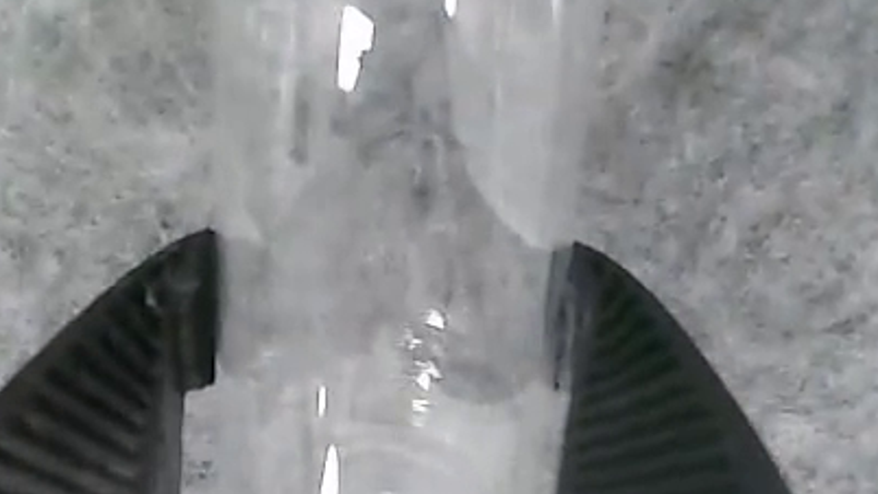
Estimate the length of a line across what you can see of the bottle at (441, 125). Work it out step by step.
Actual size ≈ 4.6 cm
Endpoints: (217, 125), (582, 125)
Apparent size = 582 - 217 = 365 px
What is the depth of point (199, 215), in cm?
13.0
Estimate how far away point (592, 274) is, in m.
0.120
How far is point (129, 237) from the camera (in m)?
0.135
